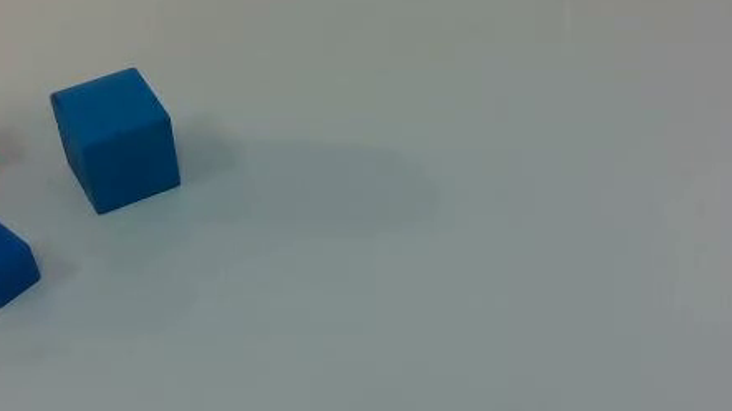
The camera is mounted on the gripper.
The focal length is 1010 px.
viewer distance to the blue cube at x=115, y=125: 51.7 centimeters
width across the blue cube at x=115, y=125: 5.9 centimeters
